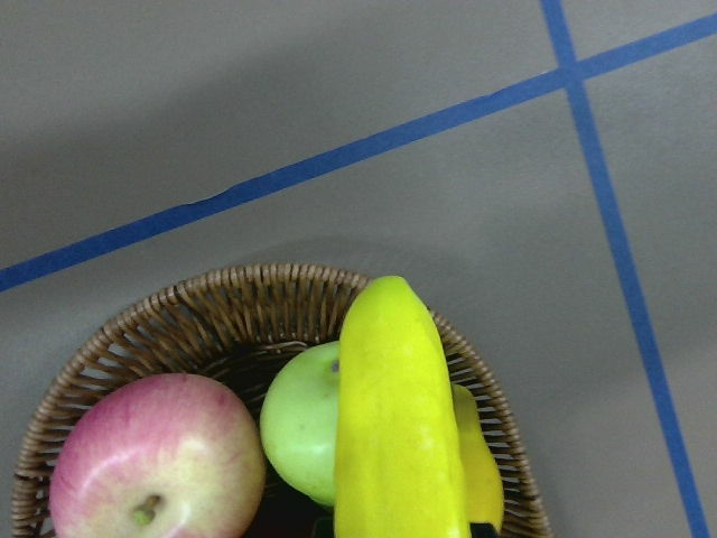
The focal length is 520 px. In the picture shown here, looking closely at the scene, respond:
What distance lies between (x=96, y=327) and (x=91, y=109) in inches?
4.25

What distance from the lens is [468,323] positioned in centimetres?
27.4

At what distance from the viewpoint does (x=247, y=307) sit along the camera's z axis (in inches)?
9.42

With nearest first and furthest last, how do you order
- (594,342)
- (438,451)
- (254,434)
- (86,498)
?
(438,451)
(86,498)
(254,434)
(594,342)

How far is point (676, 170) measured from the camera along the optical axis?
0.890 ft

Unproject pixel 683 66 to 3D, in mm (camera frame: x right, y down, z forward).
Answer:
(168, -103, 265)

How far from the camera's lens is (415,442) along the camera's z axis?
13.9 cm

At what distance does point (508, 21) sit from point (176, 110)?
0.170m

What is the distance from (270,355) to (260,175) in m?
0.090

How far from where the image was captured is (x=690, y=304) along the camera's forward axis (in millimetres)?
280

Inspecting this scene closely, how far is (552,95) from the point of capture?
26.3 centimetres

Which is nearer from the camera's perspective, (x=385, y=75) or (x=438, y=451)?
(x=438, y=451)

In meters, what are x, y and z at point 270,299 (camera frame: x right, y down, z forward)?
(-0.041, 0.015, 0.239)

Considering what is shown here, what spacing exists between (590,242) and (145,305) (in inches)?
8.75

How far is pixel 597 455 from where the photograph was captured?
287 mm

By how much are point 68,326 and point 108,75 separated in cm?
12.6

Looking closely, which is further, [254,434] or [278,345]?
[278,345]

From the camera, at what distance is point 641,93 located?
265mm

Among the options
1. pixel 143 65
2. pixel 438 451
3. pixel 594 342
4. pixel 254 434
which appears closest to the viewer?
pixel 438 451

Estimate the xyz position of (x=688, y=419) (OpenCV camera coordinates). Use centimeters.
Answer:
(18.4, 8.5, 28.7)

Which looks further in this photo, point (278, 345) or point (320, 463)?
point (278, 345)

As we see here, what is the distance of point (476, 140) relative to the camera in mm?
263

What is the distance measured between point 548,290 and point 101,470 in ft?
0.730
